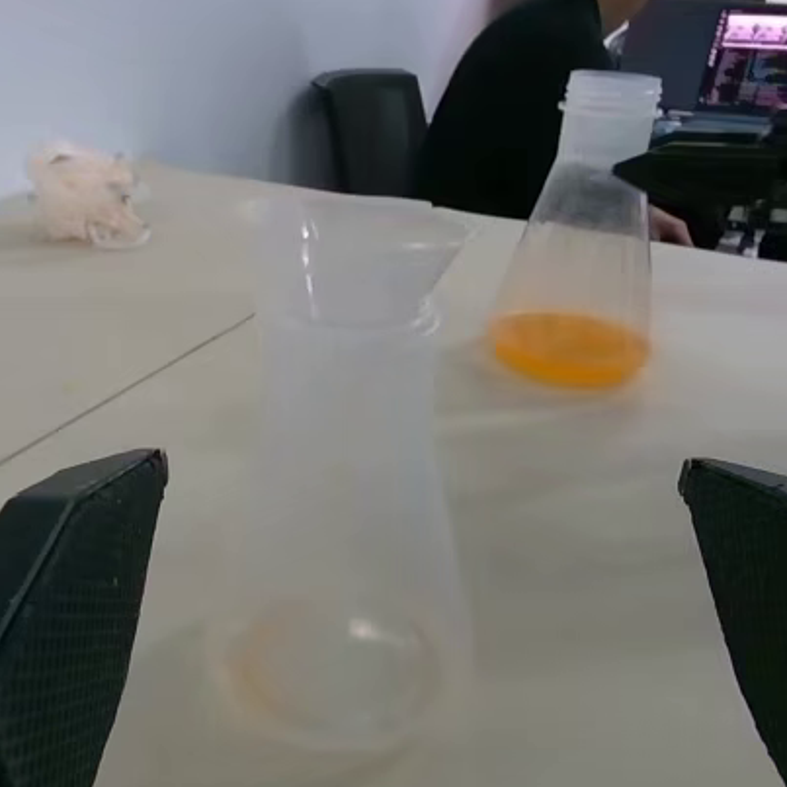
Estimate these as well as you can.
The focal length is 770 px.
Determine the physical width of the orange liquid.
Around 3.8 centimeters
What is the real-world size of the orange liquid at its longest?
Around 8.6 centimeters
